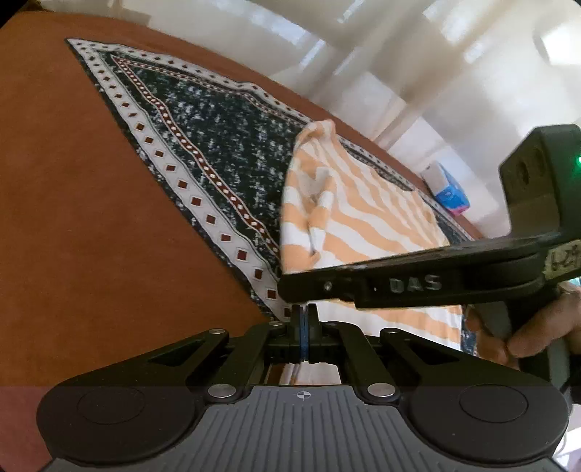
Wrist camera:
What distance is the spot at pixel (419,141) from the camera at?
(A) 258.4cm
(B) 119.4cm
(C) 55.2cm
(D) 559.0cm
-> C
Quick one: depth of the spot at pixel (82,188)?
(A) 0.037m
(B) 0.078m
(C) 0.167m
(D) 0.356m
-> C
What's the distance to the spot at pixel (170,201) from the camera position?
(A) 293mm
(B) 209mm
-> B
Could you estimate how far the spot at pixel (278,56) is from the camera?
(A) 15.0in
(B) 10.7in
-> A
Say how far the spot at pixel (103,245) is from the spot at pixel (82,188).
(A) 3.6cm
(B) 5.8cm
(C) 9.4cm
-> B
